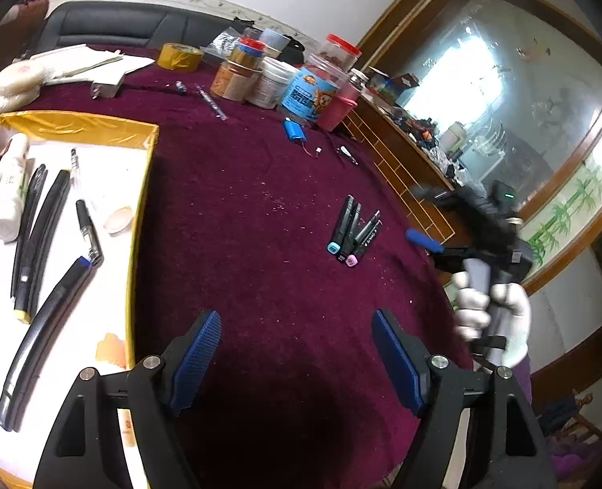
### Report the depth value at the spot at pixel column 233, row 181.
0.281m.

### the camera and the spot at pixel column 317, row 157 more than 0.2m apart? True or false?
True.

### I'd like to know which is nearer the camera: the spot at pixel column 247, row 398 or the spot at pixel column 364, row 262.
The spot at pixel column 247, row 398.

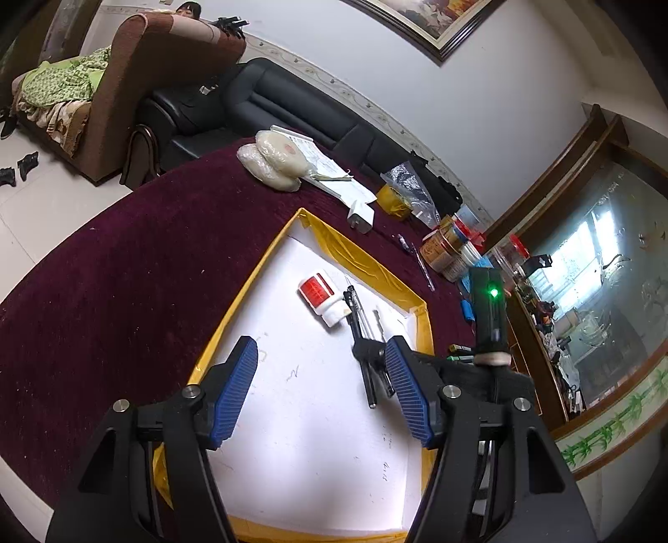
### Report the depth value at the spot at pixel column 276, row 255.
0.287m.

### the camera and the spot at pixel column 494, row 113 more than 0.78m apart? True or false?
True.

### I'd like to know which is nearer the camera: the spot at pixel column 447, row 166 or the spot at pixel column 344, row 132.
The spot at pixel column 344, row 132.

